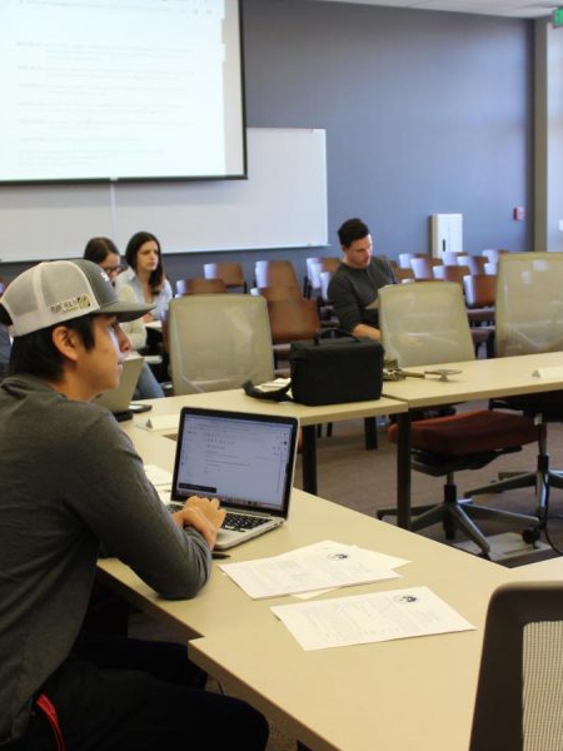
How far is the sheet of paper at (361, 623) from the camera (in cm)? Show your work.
Edge pixels: (271, 609), (474, 628)
Actual span ≈ 33.9 cm
Apparent span = √((474 - 271)² + (628 - 609)²) = 204 px
Focal length ≈ 1120 px
Depth = focal length × actual span / apparent span = 1120 × 33.9 / 204 = 186.1 cm
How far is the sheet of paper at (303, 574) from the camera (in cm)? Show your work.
Edge pixels: (245, 594), (406, 560)
Actual span ≈ 31.3 cm
Apparent span = √((406 - 245)² + (594 - 560)²) = 165 px
Depth = focal length × actual span / apparent span = 1120 × 31.3 / 165 = 212.5 cm
